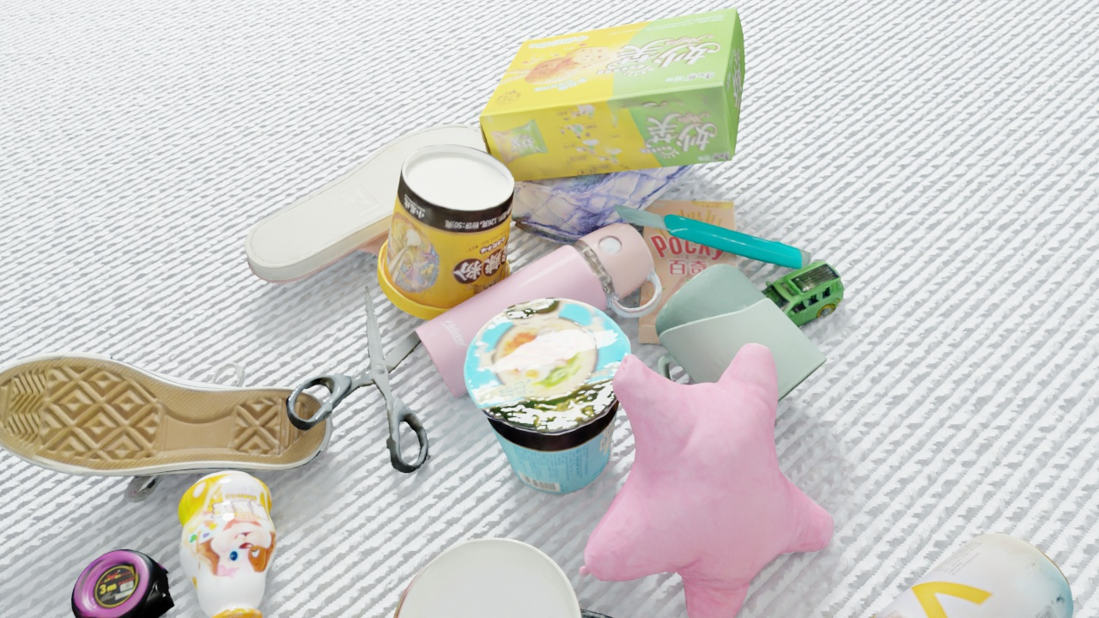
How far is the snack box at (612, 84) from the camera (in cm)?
69.6
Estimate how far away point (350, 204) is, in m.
0.742
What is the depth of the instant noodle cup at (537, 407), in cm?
56.4
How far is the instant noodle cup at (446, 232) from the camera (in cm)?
67.6
